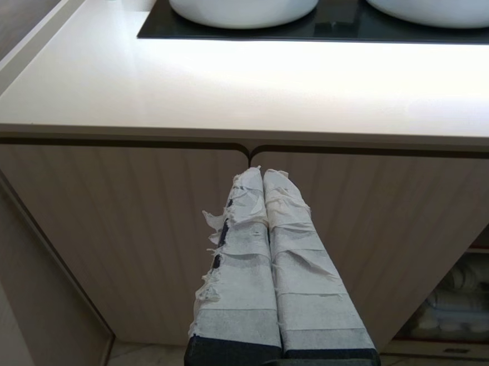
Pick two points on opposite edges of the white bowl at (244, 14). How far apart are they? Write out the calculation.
Physical size ≈ 25.5 cm
Edge pixels: (179, 14), (305, 14)
Apparent size = 305 − 179 = 126 px
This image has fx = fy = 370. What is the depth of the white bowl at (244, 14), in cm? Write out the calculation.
Depth = focal length × physical size / apparent size = 370 × 25.5 / 126 = 74.9 cm
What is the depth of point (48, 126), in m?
0.53
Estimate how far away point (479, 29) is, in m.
0.71
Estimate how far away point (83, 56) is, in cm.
66.7
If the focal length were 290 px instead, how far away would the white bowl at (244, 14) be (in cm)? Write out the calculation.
Depth = focal length × physical size / apparent size = 290 × 25.5 / 126 = 58.7 cm
